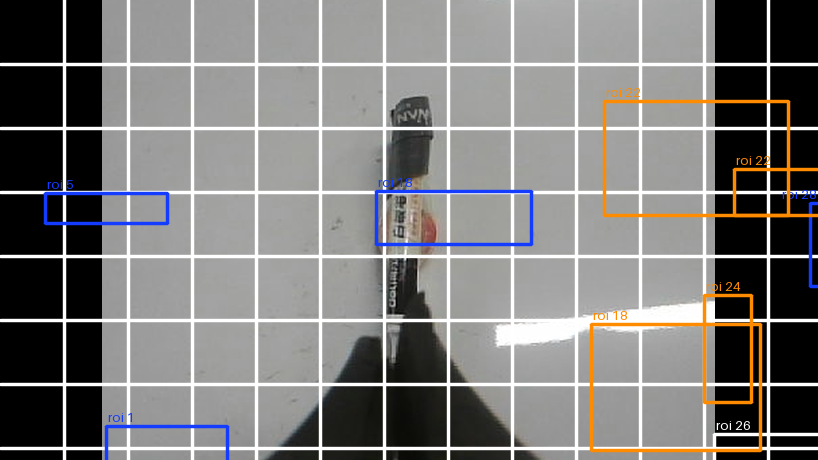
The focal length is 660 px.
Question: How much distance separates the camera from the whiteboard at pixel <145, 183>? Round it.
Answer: 36 cm

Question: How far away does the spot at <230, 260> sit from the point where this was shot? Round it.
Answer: 35 cm

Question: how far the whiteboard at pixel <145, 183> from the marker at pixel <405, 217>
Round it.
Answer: 15 cm

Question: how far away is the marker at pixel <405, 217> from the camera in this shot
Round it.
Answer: 32 cm

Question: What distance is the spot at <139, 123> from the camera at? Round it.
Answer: 37 cm

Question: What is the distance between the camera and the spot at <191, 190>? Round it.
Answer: 36 cm

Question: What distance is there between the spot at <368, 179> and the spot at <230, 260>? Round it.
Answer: 8 cm

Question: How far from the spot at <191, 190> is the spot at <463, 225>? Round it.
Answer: 15 cm

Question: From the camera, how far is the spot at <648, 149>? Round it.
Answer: 35 cm

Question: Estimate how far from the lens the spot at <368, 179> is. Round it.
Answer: 35 cm

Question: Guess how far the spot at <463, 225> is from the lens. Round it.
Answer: 34 cm

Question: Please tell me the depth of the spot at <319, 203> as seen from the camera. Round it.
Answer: 35 cm

